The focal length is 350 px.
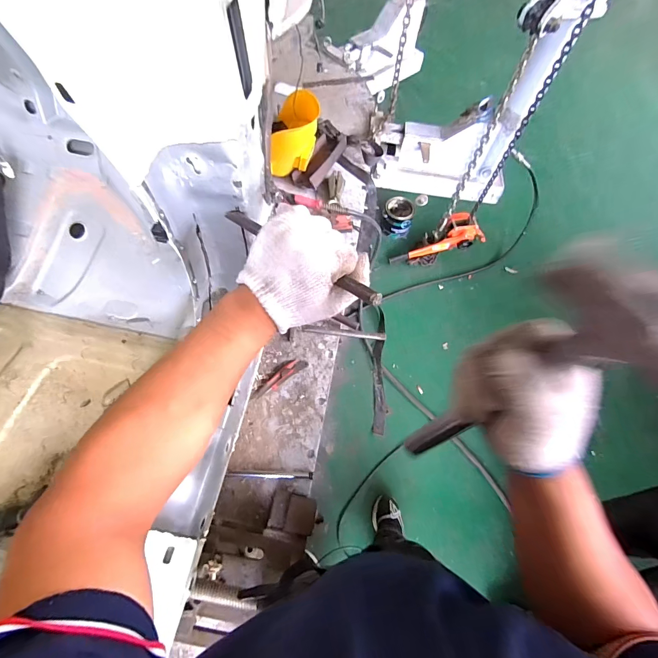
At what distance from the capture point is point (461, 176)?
62.82 inches

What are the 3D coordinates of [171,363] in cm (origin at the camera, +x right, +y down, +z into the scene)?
(-14.1, 3.1, 31.6)

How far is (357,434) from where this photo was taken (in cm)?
149.9

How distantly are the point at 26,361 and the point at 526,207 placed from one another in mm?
2083

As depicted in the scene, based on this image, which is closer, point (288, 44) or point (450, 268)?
point (288, 44)

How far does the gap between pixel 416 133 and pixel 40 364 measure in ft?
5.089

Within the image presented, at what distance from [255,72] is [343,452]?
4.441 feet

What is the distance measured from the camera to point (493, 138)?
4.798 feet

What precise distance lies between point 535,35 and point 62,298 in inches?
55.89

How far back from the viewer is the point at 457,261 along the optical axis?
1.883 meters

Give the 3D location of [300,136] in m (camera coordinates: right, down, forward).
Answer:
(-0.102, -0.682, 1.250)

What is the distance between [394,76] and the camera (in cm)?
177.7

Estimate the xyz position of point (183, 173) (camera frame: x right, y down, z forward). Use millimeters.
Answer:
(-153, -165, 373)

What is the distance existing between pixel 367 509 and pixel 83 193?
1317mm

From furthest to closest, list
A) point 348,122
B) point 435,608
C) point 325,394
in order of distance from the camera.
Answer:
point 348,122, point 325,394, point 435,608

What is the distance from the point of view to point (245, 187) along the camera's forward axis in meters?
0.390

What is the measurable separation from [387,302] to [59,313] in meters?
1.424

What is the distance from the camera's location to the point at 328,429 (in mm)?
1488

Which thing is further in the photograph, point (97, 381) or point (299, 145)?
point (299, 145)

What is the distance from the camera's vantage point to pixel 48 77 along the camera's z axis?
25.7 centimetres

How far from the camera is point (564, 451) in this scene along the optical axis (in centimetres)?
30.1

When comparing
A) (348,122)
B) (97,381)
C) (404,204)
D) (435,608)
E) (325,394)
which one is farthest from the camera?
(404,204)
